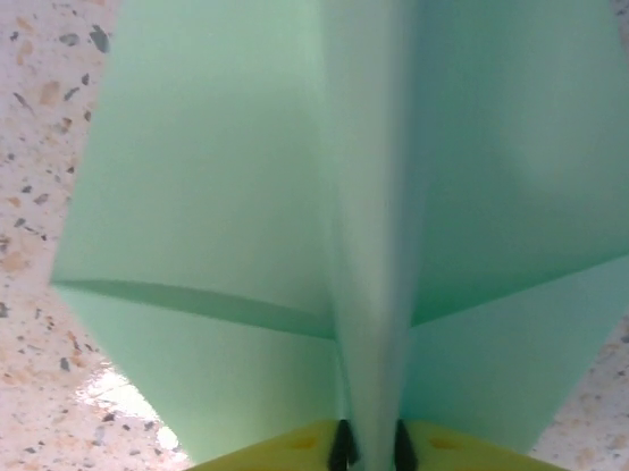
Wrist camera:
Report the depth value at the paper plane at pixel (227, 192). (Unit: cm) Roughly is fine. approximately 9 cm
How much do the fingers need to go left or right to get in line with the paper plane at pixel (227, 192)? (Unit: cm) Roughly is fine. left 3 cm
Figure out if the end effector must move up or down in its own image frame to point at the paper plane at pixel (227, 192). up
